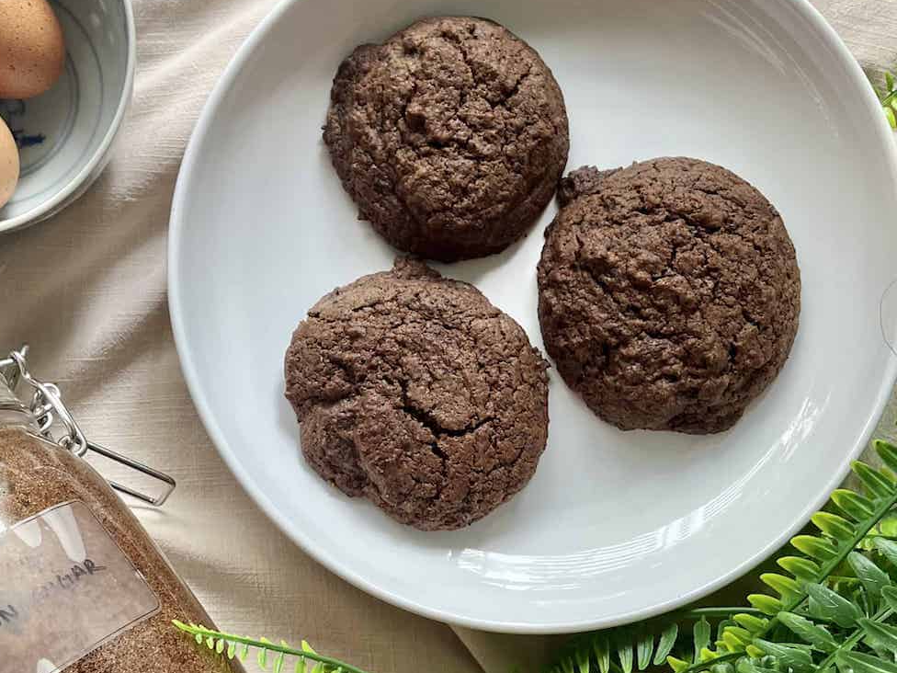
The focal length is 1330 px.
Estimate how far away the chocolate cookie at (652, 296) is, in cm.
44.1
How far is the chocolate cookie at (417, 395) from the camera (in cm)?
44.3
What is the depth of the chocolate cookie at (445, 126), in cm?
44.8
